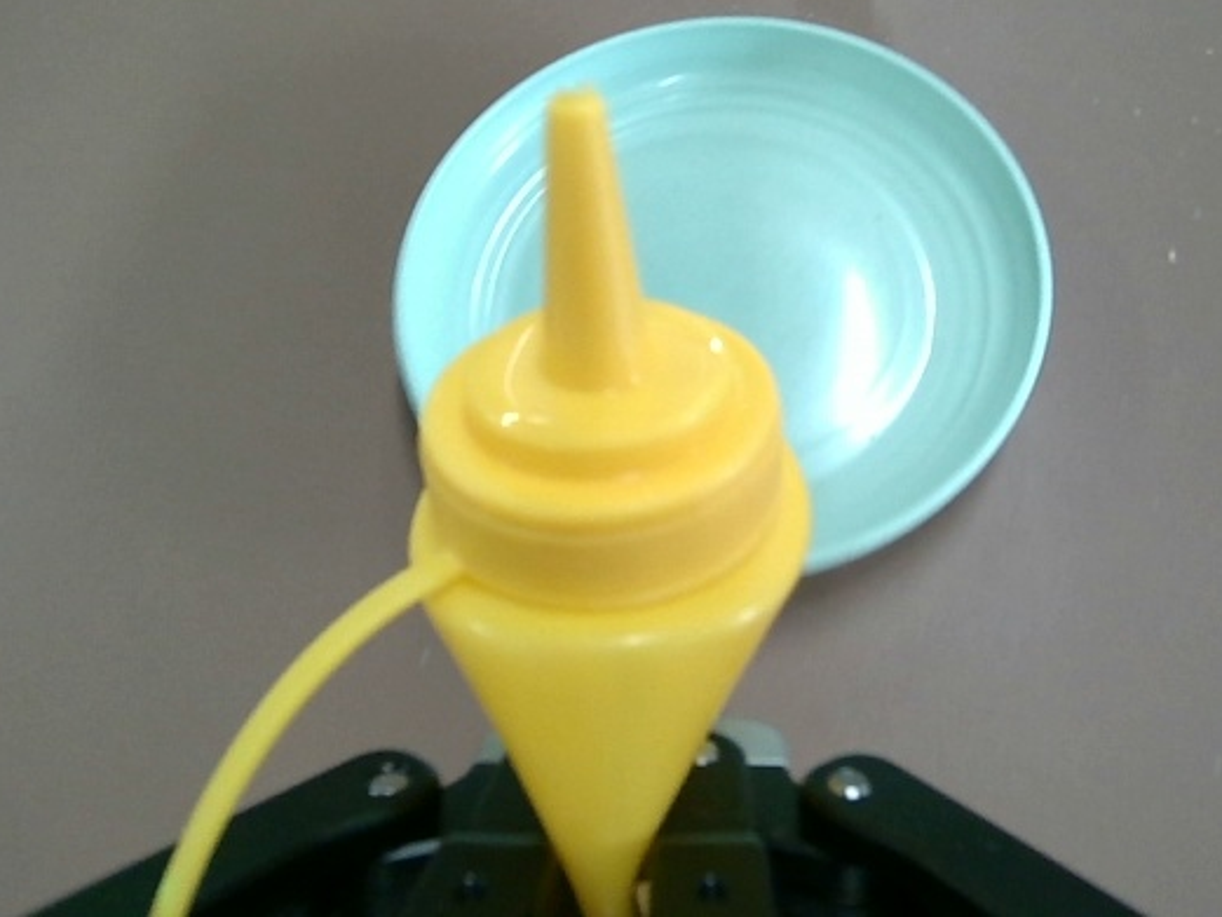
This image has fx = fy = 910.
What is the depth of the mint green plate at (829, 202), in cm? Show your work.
Actual span: about 20.2 cm
Edge pixels: (452, 149), (1032, 385)
Span in the image = sqrt((1032 - 452)^2 + (385 - 149)^2) = 626 px
Depth = focal length * actual span / span in the image = 910 * 20.2 / 626 = 29.4 cm
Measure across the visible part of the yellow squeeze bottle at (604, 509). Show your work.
Actual span: about 4.6 cm
Edge pixels: (421, 433), (789, 587)
Span in the image = sqrt((789 - 421)^2 + (587 - 433)^2) = 399 px
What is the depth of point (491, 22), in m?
0.363
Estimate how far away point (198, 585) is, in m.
0.267
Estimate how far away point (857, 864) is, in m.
0.102
